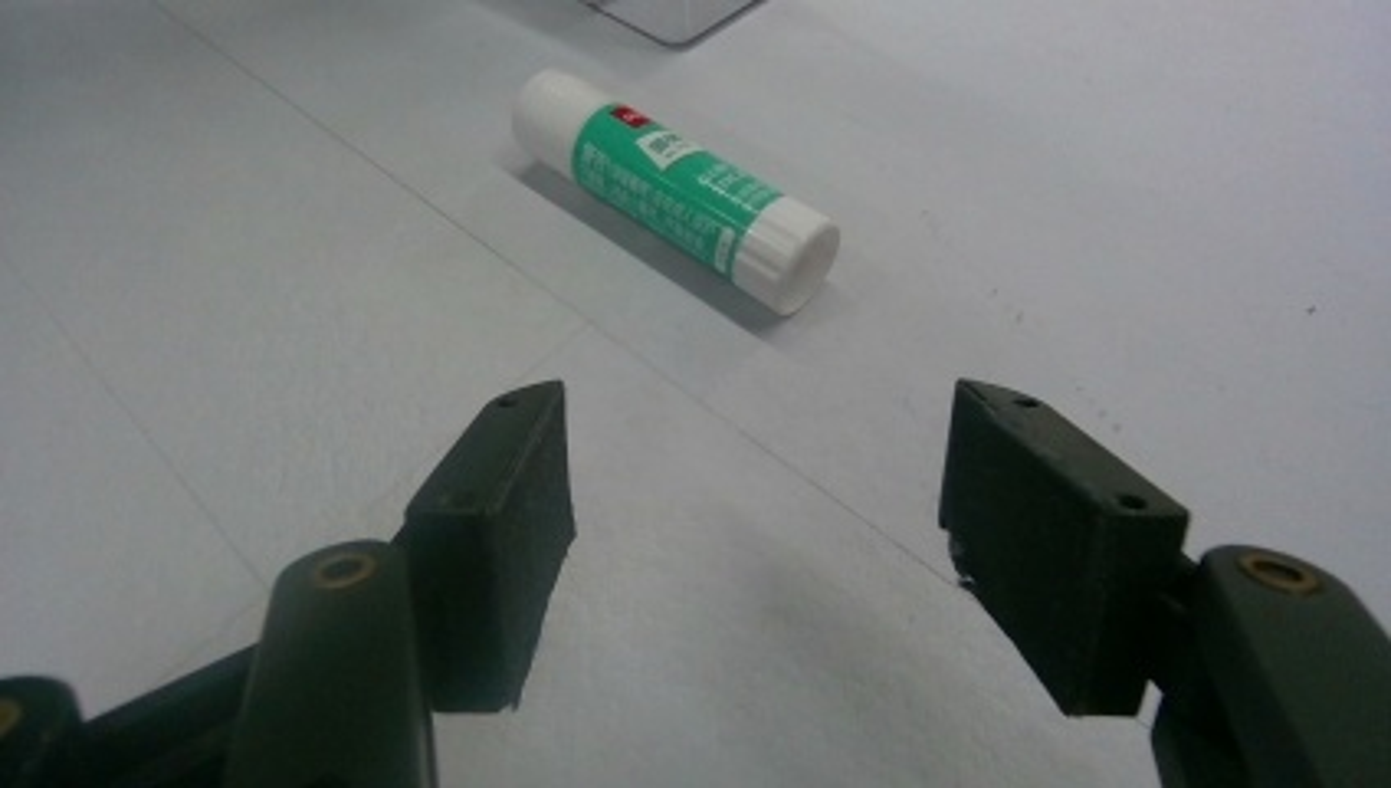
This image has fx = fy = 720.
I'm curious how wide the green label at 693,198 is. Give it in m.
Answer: Roughly 0.023m.
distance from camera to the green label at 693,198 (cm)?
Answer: It's 17.3cm away.
